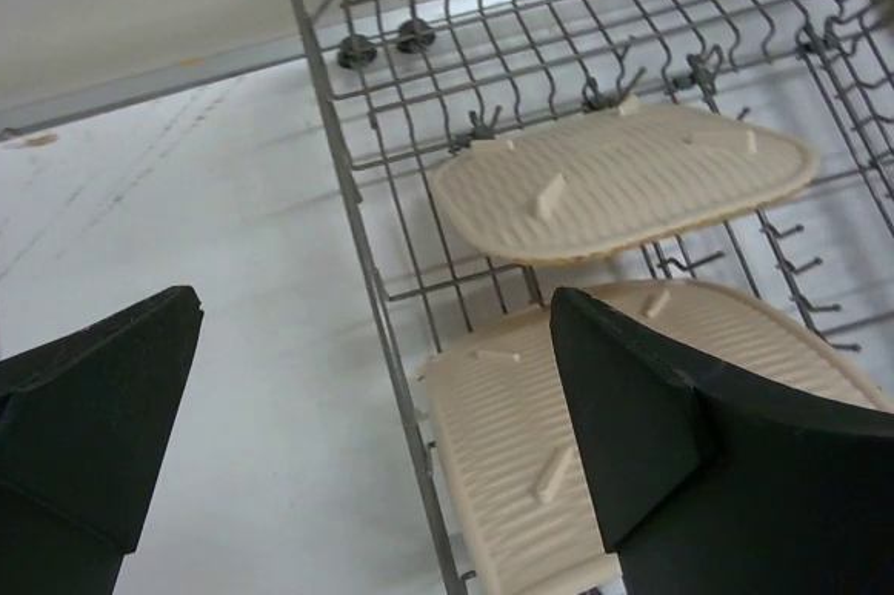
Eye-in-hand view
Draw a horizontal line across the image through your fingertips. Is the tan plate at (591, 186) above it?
yes

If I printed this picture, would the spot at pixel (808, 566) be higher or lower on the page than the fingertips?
lower

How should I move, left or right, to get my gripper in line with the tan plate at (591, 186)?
right

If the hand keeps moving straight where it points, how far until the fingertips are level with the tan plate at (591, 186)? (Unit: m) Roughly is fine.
0.14 m

